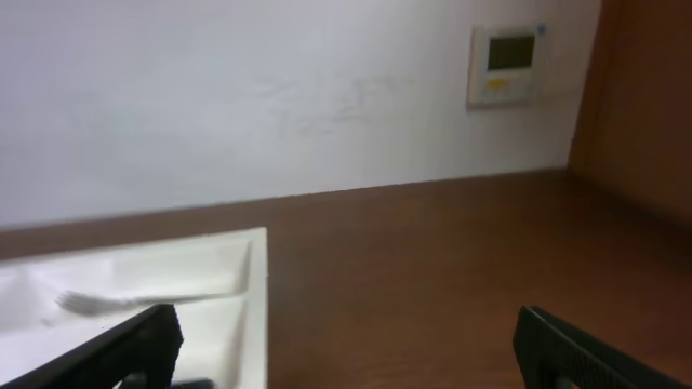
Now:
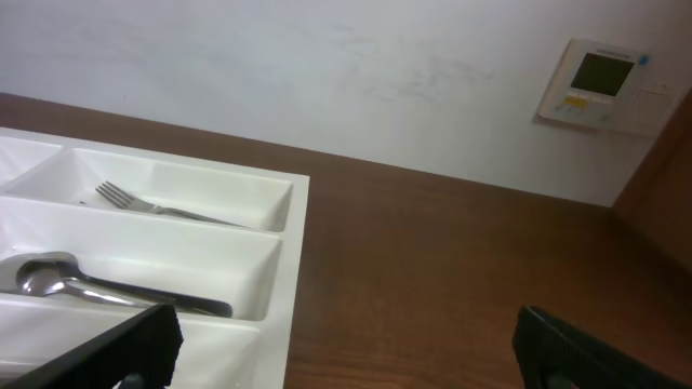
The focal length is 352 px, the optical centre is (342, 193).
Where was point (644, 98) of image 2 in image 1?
[556, 61]
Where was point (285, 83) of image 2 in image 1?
[226, 143]
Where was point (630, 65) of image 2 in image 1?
[532, 37]
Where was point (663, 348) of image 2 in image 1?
[637, 287]
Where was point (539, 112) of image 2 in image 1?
[469, 100]
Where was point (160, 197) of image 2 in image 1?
[125, 290]
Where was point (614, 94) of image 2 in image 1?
[529, 65]
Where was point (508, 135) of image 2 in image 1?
[449, 129]
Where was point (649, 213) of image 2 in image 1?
[598, 161]
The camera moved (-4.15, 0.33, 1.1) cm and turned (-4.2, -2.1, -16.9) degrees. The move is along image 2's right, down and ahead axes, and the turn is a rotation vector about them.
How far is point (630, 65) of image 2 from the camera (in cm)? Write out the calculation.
Match in image 1: (532, 37)
Lens distortion: small
Corrected for the turn = (532, 37) rotated by (4.2, 2.1, 16.9) degrees = (598, 70)
Shift in x = 598 - 630 = -32 px
Pixels from centre = 598 - 342 = 256 px
Depth = (focal length · move right - pixels from centre · move ahead) / shift = (352 · (-4.15) - 256 · 1.1) / (-32) = (-1460.8 - 281.6) / (-32) = -1742.4 / (-32) = 54.5 cm
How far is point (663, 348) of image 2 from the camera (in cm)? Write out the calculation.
Match in image 1: (637, 287)
Lens distortion: small
Corrected for the turn = (637, 287) rotated by (4.2, 2.1, 16.9) degrees = (614, 346)
Shift in x = 614 - 663 = -49 px
Pixels from centre = 614 - 342 = 272 px
Depth = (focal length · move right - pixels from centre · move ahead) / shift = (352 · (-4.15) - 272 · 1.1) / (-49) = (-1460.8 - 299.2) / (-49) = -1760 / (-49) = 35.9 cm
